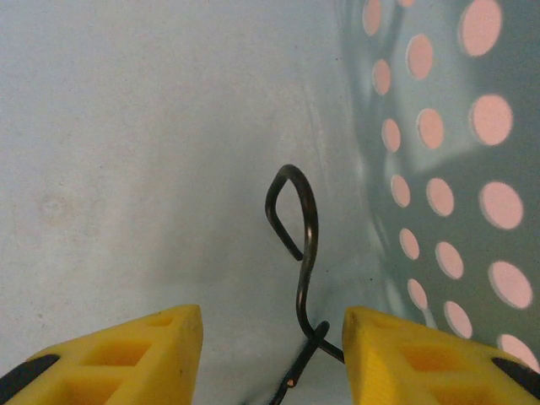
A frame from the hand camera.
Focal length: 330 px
the blue basket @ 409,152 depth (from camera) - 8.0 cm
closest between the spot at pixel 174,264 and the spot at pixel 483,266 - The spot at pixel 483,266
3D dist the spot at pixel 111,294 to the blue basket @ 409,152 - 9.4 cm
range the spot at pixel 115,283 to the spot at pixel 144,165 - 3.7 cm
range to the spot at pixel 115,283 - 10.0 cm
the spot at pixel 111,294 camera distance - 10.1 cm
